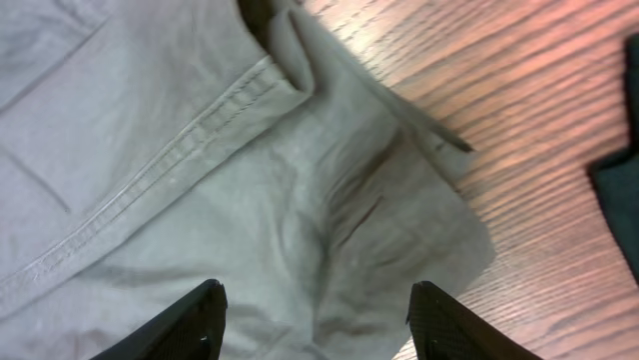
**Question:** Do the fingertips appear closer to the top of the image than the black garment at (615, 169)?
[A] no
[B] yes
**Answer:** A

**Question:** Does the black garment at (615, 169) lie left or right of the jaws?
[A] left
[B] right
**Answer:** B

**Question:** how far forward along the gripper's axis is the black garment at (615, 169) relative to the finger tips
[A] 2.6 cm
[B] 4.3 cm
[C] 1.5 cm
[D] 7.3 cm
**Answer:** D

